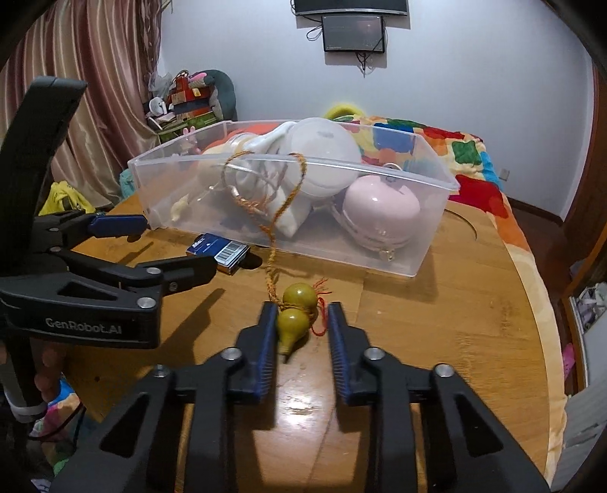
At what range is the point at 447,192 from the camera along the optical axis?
102mm

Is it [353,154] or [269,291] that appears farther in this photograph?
[353,154]

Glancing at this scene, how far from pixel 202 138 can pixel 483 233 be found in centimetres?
34.5

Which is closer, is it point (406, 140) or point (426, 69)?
point (406, 140)

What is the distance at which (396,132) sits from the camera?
8.58 inches

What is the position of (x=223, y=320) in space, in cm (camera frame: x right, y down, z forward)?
(-4.5, 4.1, 13.1)

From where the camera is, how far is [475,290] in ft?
0.464

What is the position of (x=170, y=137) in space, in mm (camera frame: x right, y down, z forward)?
(-985, -879, 1447)

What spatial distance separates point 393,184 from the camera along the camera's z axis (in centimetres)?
11.3

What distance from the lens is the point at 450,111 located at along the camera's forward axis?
1138mm

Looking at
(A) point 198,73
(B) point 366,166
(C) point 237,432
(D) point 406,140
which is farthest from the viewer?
(A) point 198,73

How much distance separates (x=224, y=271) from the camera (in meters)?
0.160

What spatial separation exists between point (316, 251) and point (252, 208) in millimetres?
54

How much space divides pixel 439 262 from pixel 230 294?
162 millimetres

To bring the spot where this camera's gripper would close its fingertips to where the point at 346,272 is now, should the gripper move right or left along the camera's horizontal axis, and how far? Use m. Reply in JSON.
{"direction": "right", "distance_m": 0.031}

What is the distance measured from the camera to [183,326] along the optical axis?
127mm

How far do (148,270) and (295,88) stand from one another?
1.776 metres

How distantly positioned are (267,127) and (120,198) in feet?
6.097

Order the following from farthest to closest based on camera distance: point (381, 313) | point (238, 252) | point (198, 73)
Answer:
point (198, 73), point (238, 252), point (381, 313)

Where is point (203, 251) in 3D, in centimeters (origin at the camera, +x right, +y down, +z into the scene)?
(-7.3, 0.0, 16.9)

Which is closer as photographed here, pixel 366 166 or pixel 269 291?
pixel 366 166

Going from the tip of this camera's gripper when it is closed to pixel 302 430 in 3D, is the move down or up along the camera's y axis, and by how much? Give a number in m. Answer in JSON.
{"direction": "down", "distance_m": 0.044}

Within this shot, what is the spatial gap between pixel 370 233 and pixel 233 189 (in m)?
0.094

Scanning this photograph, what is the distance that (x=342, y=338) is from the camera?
89 mm

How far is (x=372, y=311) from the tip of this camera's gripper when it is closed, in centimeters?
4.4

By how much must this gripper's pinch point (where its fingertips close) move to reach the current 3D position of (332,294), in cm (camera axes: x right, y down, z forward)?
(2.0, -1.0, 1.6)

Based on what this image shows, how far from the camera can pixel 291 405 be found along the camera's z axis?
0.303 ft
